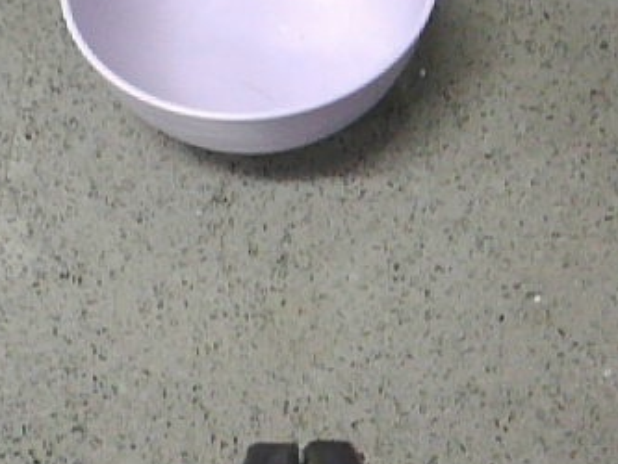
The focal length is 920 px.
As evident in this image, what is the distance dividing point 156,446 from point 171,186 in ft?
0.332

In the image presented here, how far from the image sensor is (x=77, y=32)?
0.320 metres

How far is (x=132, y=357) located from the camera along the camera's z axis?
31.6 cm

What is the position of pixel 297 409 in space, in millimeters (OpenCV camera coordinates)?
(-4, 60, 305)

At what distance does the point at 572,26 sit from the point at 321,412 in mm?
195

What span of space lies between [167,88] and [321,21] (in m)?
0.068

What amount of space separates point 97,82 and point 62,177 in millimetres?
46

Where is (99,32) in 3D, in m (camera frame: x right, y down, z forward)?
(-0.076, -0.073, 0.340)

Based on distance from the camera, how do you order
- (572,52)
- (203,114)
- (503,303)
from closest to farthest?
1. (203,114)
2. (503,303)
3. (572,52)

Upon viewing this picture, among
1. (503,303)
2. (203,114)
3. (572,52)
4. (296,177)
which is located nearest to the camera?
(203,114)

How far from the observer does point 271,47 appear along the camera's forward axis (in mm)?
371

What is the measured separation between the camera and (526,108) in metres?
0.364

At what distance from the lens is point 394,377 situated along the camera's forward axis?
310mm

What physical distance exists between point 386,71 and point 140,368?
0.429 ft

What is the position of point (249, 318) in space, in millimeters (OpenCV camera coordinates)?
(-21, 31, 322)

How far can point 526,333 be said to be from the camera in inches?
12.46

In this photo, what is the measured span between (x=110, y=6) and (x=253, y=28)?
0.187 feet

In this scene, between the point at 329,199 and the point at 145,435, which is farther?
the point at 329,199

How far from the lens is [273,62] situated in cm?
36.8

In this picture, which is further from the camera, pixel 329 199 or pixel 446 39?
pixel 446 39

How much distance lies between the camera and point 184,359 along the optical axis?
0.315 metres

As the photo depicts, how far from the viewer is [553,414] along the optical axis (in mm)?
302

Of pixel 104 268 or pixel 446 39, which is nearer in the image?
pixel 104 268
